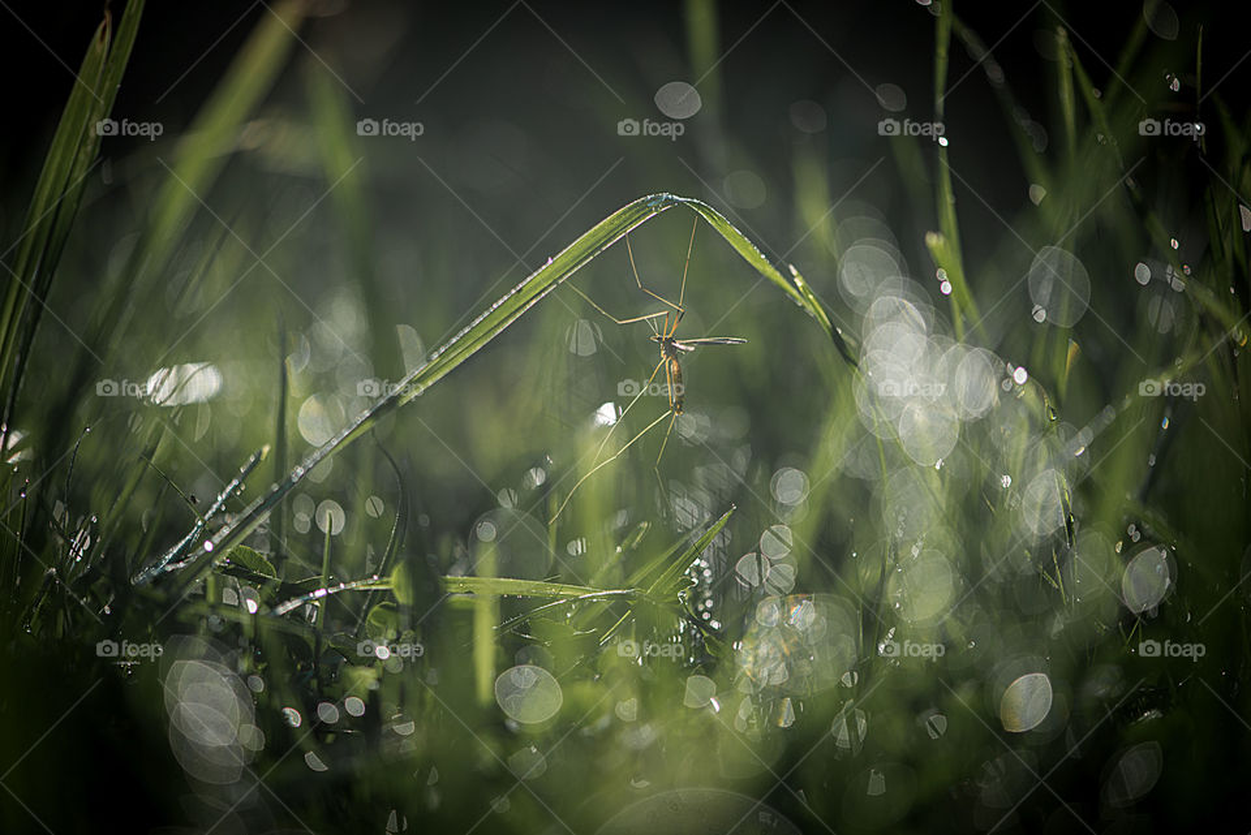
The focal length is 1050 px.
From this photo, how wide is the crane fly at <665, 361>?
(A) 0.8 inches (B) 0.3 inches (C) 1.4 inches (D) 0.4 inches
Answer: C
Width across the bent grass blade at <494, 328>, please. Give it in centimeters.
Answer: 0.4 centimeters
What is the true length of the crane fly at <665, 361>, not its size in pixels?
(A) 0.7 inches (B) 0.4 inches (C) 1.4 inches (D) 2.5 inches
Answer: D
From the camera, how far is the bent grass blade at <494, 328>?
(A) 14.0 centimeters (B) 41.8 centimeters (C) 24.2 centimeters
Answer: A
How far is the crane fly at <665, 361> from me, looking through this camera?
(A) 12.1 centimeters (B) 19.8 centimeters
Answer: B
